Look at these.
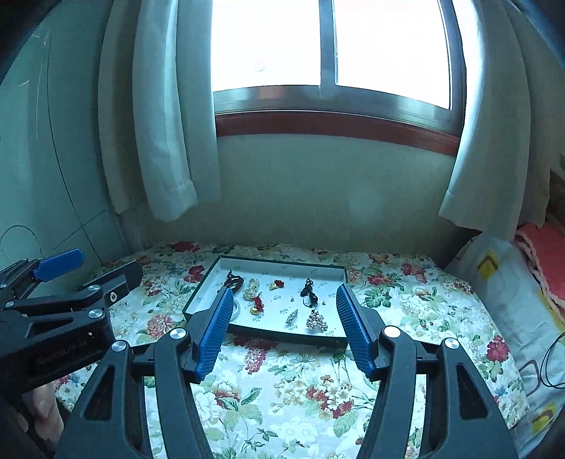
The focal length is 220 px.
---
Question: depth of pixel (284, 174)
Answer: 0.643 meters

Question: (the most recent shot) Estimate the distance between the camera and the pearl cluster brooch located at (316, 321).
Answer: 0.394 meters

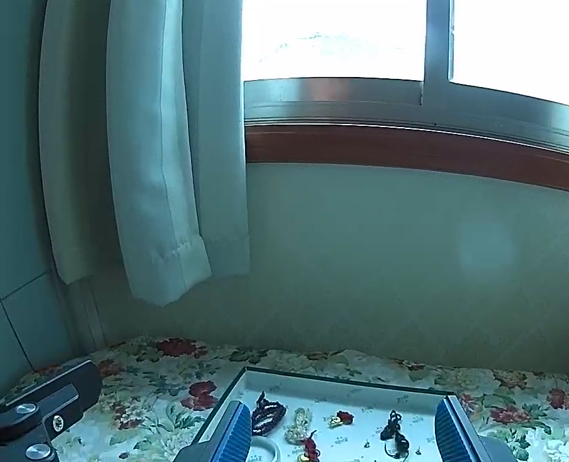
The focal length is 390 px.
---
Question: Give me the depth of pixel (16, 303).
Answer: 0.692 meters

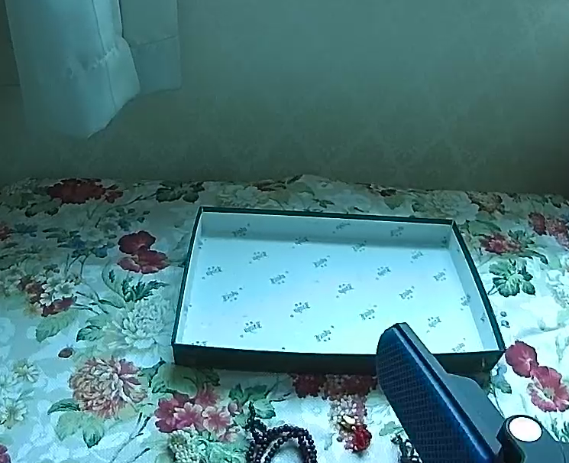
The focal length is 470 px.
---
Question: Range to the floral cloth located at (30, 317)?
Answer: 0.443 meters

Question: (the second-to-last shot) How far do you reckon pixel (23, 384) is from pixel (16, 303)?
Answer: 0.193 meters

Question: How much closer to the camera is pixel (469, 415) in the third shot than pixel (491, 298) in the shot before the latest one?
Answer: 0.562 meters

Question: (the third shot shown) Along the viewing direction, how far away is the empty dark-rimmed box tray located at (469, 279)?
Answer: 0.529 meters

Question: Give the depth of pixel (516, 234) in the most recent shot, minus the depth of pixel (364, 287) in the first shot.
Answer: 0.164 meters

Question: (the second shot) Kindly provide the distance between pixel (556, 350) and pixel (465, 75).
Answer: 0.607 meters

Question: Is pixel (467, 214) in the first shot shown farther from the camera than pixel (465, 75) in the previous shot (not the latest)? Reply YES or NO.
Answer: NO

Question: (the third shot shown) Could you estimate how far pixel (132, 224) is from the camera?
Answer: 0.610 meters

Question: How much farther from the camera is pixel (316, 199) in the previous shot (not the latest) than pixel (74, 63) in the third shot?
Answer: 0.270 meters

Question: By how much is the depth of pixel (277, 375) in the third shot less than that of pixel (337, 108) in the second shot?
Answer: 0.316 meters

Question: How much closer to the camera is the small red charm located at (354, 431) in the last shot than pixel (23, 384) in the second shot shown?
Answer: 0.193 meters

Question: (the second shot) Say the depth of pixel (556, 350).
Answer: 0.626 meters

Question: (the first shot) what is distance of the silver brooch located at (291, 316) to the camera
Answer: 0.418 meters

